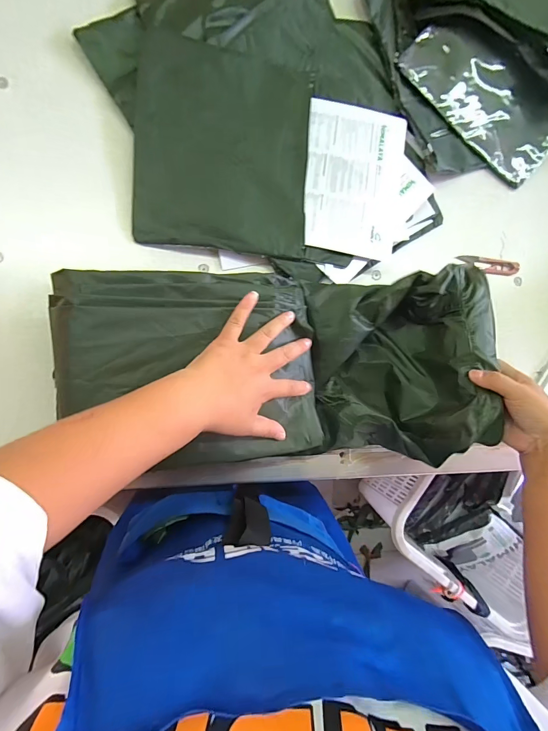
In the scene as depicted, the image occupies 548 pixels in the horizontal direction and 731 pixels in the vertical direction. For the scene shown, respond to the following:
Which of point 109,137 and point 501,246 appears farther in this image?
point 501,246

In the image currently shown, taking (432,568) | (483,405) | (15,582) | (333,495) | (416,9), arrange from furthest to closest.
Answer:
(333,495)
(432,568)
(416,9)
(483,405)
(15,582)

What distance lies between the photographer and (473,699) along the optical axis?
16.1 cm

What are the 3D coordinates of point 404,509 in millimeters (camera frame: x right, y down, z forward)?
(372, 411, 980)

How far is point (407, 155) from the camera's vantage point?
0.485 metres

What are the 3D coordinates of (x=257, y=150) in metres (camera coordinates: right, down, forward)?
(-0.022, -0.286, 0.456)

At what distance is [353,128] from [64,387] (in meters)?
0.496

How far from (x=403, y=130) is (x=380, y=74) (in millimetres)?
94

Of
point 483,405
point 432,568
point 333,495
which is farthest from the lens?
point 333,495

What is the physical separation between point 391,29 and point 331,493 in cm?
132.6

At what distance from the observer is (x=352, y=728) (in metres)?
0.145

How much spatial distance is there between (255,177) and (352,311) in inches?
8.64

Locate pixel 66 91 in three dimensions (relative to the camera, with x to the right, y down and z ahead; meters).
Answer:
(-0.269, -0.355, 0.444)

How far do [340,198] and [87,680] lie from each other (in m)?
0.511

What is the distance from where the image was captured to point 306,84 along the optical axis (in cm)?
47.6

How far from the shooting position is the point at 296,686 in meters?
0.148

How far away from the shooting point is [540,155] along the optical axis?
0.529m

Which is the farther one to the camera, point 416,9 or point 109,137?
point 416,9

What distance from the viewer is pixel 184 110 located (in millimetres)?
443

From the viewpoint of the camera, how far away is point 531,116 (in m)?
0.526

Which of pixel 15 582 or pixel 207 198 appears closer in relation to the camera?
pixel 15 582

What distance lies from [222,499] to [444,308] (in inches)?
14.99

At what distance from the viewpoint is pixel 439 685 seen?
0.532 ft
